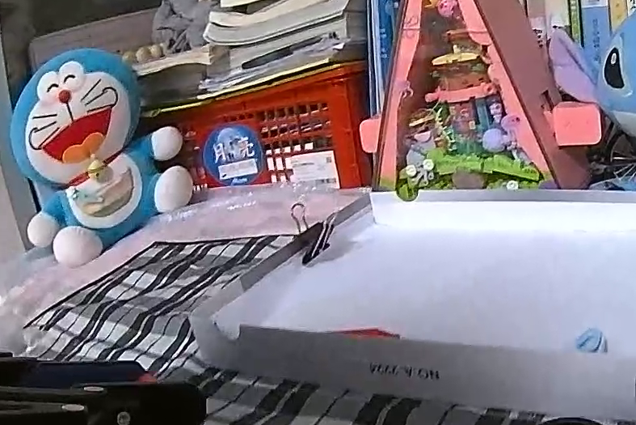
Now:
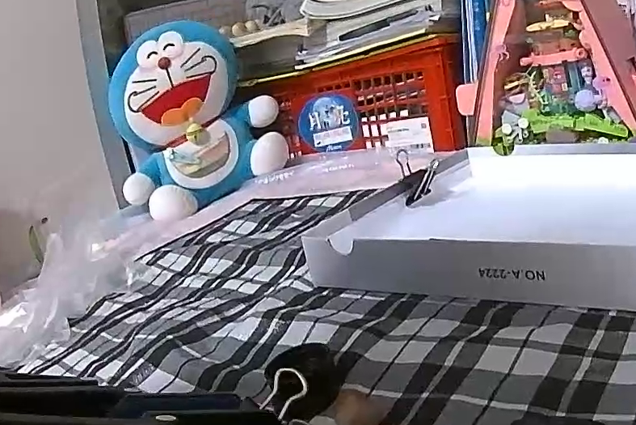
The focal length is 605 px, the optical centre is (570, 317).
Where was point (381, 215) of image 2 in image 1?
[274, 280]
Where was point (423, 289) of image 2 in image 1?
[315, 378]
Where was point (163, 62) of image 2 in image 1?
[63, 95]
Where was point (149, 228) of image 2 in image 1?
[52, 274]
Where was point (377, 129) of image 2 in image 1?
[282, 163]
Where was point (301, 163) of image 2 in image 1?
[206, 199]
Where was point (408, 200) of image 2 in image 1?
[305, 258]
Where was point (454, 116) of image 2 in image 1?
[359, 152]
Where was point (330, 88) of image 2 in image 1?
[234, 119]
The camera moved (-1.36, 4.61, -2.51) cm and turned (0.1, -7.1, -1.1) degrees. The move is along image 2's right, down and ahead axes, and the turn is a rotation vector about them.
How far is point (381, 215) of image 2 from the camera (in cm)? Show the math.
Same point in image 1: (274, 280)
Lens distortion: too large to triangulate
Depth: about 42.5 cm
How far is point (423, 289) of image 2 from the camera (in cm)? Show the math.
Same point in image 1: (315, 378)
Lens distortion: too large to triangulate
Depth: about 32.8 cm
